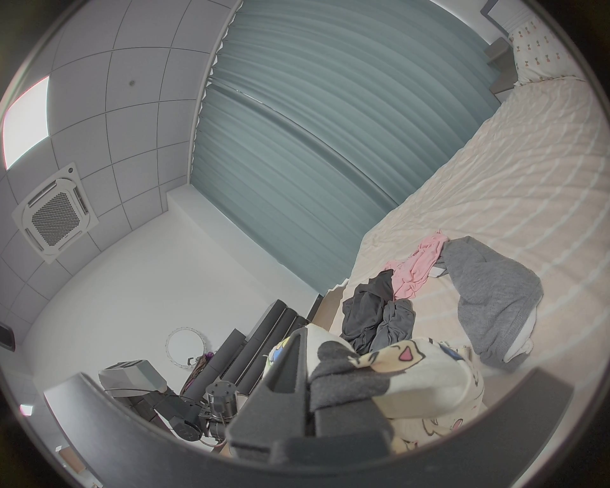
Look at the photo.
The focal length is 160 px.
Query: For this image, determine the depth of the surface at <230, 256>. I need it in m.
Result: about 2.08 m
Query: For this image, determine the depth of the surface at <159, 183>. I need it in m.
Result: about 1.80 m
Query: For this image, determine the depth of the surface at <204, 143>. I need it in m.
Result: about 1.79 m
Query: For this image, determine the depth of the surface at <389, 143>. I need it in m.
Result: about 1.06 m
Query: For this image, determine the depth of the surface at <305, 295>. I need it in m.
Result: about 2.32 m
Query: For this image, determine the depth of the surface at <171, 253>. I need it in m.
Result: about 2.00 m
